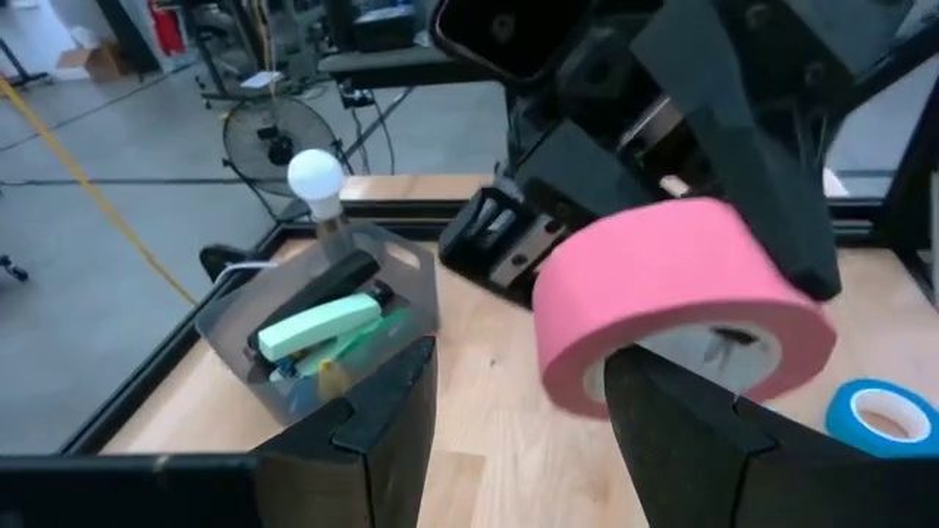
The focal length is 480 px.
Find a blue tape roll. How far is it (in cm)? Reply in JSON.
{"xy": [875, 396], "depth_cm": 33.5}
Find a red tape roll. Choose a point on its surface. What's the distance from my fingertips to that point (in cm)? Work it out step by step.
Where the fingertips would meet: pixel (517, 352), depth: about 11.0 cm
Red tape roll: pixel (663, 269), depth: about 8.8 cm
Forward = object depth - fingertip depth = 8.8 - 11.0 = -2.2 cm
Right of the fingertips: about 2.5 cm
Down from the fingertips: about -1.9 cm
Total distance = sqrt(forward^2 + right^2 + down^2) = sqrt((-2.2)^2 + 2.5^2 + (-1.9)^2) = 3.8 cm
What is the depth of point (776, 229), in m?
0.090
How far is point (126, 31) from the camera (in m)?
4.571
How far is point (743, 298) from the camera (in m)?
0.084
